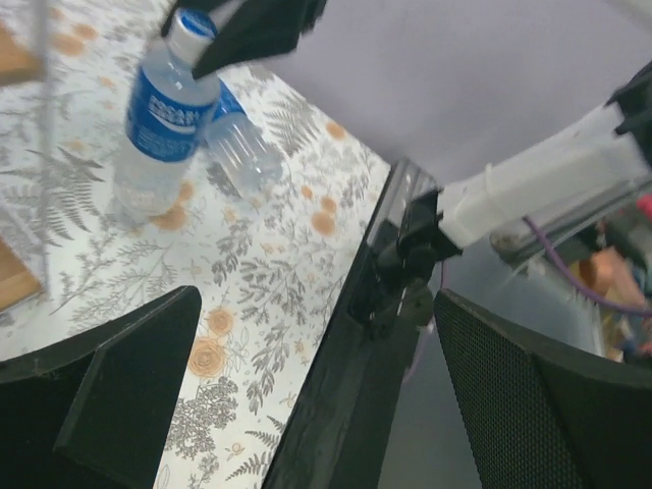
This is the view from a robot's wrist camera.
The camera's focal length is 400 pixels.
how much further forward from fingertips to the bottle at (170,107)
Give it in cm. 18.1 cm
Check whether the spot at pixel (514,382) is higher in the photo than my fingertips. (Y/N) N
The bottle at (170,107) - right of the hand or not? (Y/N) N
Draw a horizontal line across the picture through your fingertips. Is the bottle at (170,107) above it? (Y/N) Y
